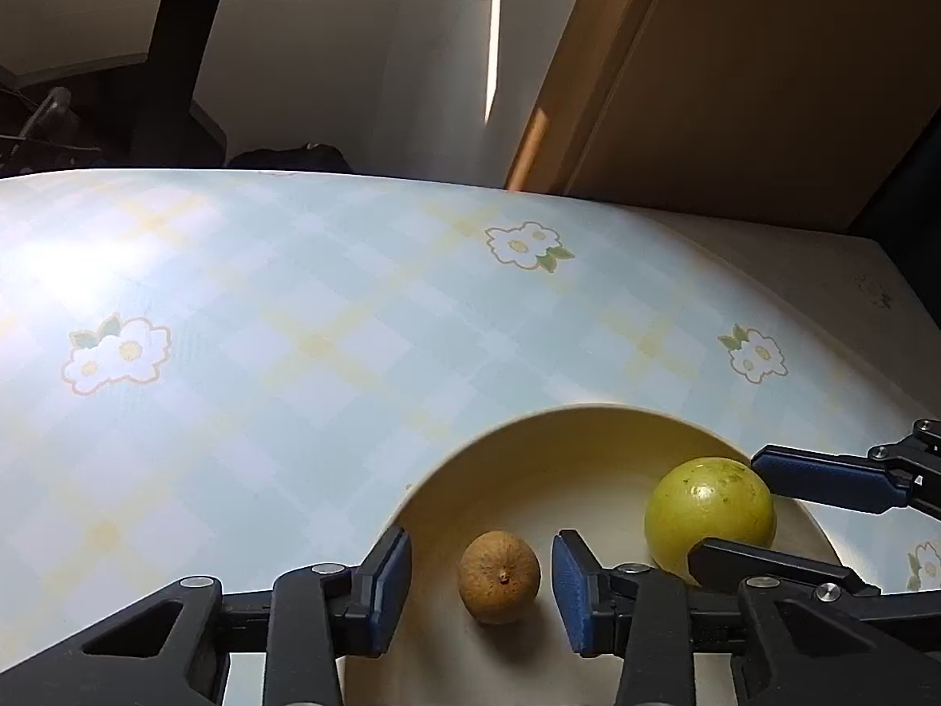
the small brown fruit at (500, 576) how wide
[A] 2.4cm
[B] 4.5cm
[A] 2.4cm
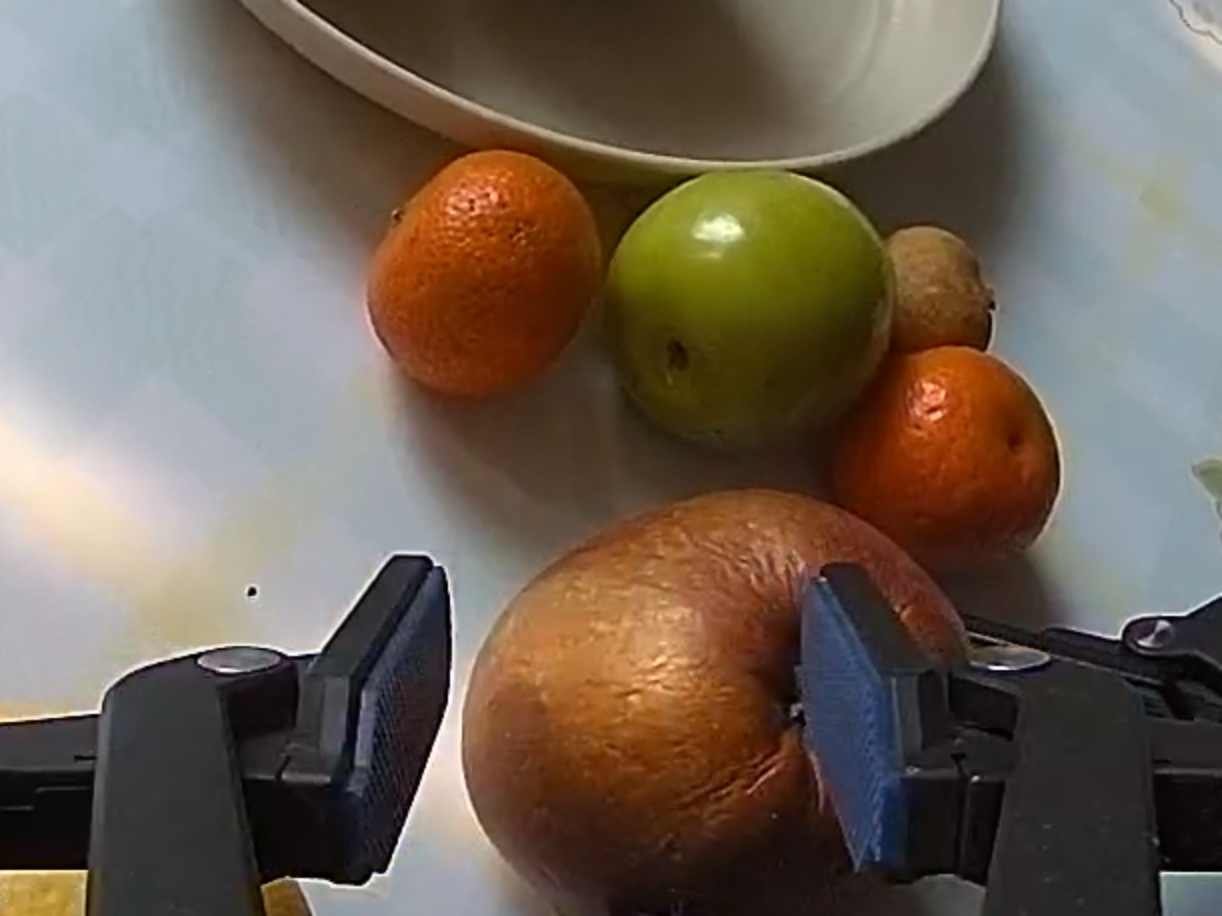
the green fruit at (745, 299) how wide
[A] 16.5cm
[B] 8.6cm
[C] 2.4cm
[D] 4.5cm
[D] 4.5cm
